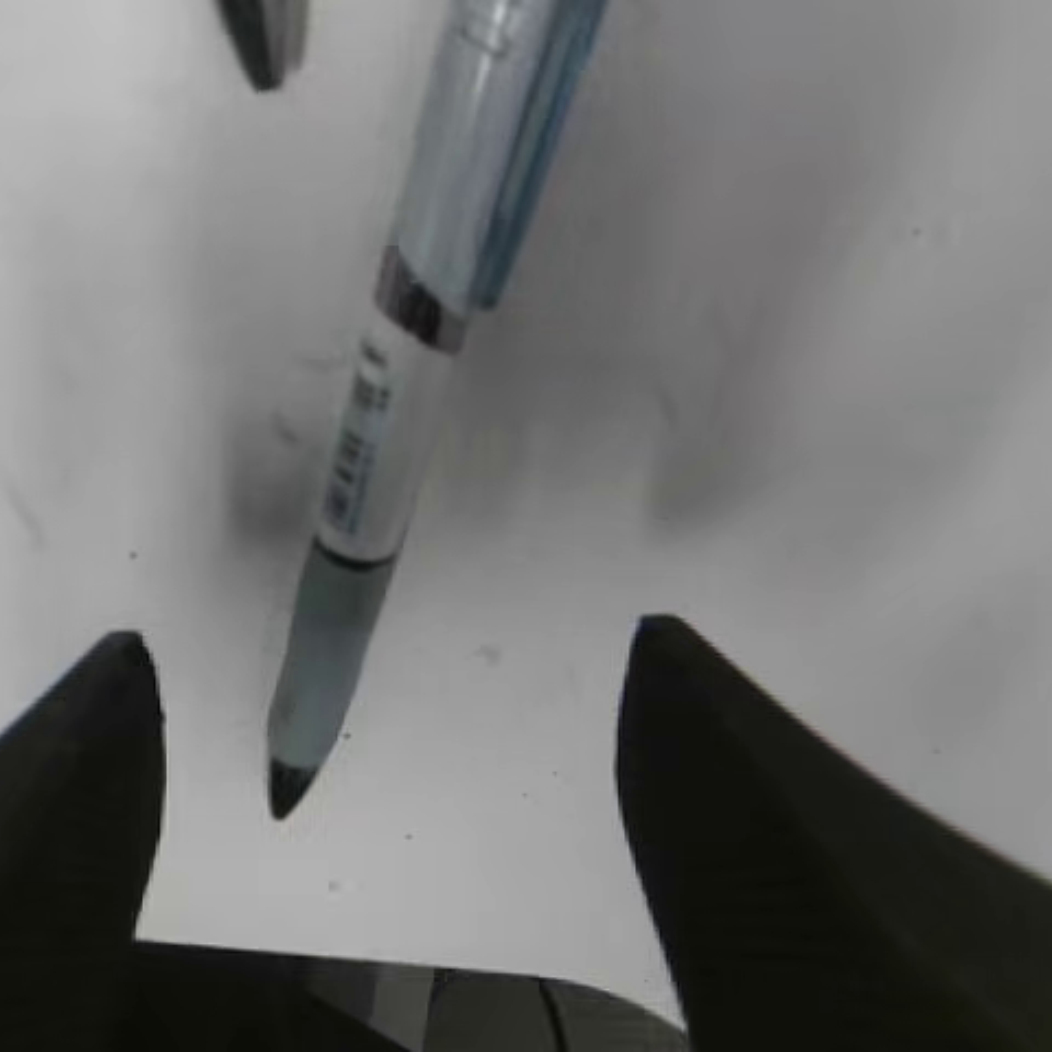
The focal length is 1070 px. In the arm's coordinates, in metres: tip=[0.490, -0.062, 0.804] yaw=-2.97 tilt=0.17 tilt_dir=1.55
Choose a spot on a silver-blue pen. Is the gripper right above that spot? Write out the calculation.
Silver-blue pen: at (399, 419)
Spot straight below the gripper: (396, 574)
Gap right in the picture: about 0.000 m
Gap up in the picture: about 0.024 m
Picture right, in the arm's axes = (cos(yaw), sin(yaw)) = (cos(-2.97), sin(-2.97)) = (-0.985, -0.171)
Picture up, in the arm's axes = (-sin(yaw), cos(yaw)) = (0.171, -0.985)
Move = gap right * picture right + gap up * picture up = 0.000 * (-0.985, -0.171) + 0.024 * (0.171, -0.985) = (0.004, -0.024) m
New position = tip + move = (0.490, -0.062) + (0.004, -0.024) = (0.494, -0.086) m
Distance to move = sqrt(0.004^2 + (-0.024)^2) = 0.024 m
Lined up (within 0.02 m)? 0.024 >= 0.02, so no
